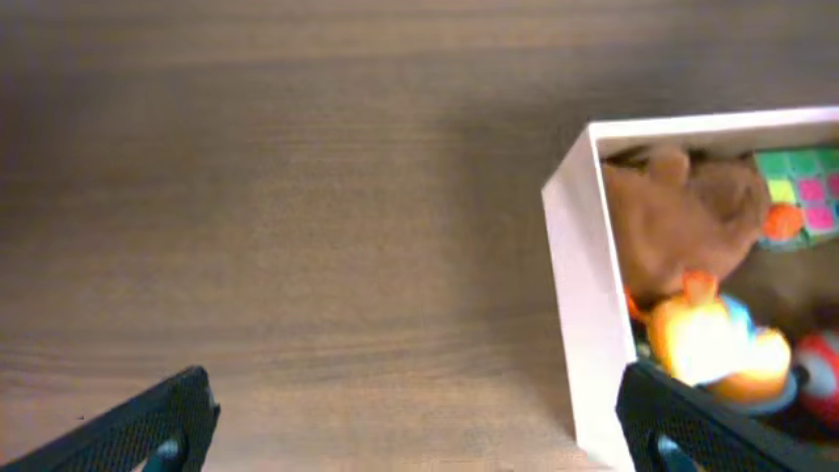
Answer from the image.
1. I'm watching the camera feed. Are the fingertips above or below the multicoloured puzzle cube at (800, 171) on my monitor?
Below.
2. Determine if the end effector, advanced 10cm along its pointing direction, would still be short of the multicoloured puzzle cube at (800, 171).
Yes.
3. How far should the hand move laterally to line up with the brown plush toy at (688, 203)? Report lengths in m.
0.16m right.
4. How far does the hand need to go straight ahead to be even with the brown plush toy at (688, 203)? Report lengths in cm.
~16cm.
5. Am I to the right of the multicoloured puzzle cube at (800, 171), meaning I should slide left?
No.
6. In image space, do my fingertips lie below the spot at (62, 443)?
No.
